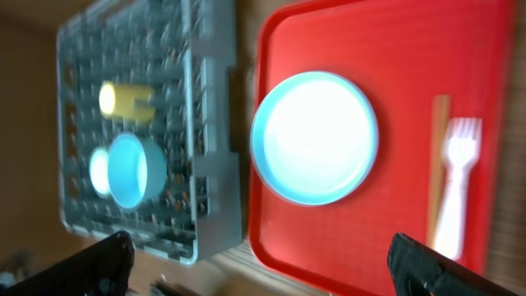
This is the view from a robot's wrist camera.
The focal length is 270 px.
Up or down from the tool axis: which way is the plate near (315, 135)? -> down
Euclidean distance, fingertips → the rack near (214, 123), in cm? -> 35.5
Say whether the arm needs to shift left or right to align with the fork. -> right
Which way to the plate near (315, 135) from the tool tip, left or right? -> right
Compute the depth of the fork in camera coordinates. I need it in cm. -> 29.4
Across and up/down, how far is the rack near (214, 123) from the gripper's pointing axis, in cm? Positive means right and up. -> -7.6, -7.4
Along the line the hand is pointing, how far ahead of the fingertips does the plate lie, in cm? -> 29.4
